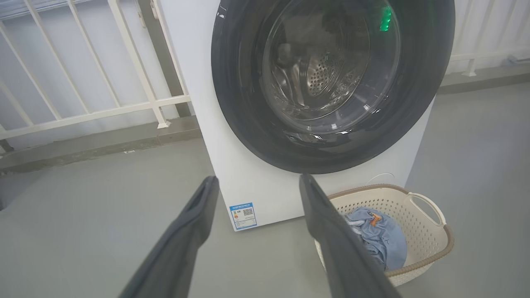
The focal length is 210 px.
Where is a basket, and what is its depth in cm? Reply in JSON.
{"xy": [385, 198], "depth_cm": 55.5}
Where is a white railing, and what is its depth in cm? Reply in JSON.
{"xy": [153, 104], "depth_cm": 102.7}
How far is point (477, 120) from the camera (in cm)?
100.2
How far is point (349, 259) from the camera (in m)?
0.063
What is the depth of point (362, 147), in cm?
47.4
